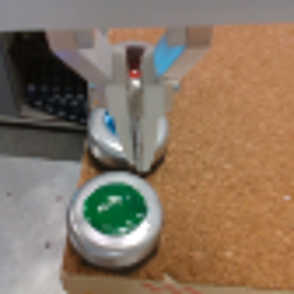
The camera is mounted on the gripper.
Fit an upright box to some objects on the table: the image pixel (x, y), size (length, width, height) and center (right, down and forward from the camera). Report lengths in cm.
- silver round tin: [110, 253], [6.4, 6.4, 3.4], [-2.3, 5.5, 26.7] cm

